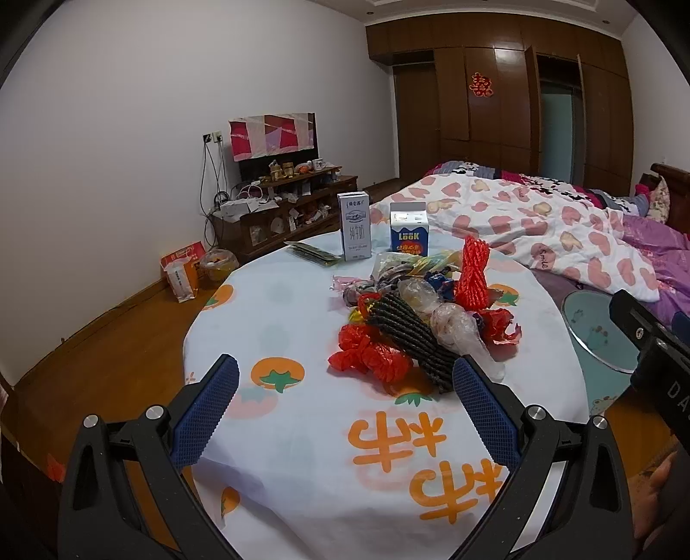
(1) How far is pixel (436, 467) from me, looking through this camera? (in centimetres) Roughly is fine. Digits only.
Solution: 17
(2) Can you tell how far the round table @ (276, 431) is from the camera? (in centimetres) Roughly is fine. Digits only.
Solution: 22
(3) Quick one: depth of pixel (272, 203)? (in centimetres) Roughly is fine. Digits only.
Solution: 188
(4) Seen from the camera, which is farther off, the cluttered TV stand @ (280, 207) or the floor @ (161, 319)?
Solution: cluttered TV stand
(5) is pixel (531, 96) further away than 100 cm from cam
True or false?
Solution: True
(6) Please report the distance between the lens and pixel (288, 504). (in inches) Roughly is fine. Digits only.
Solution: 6
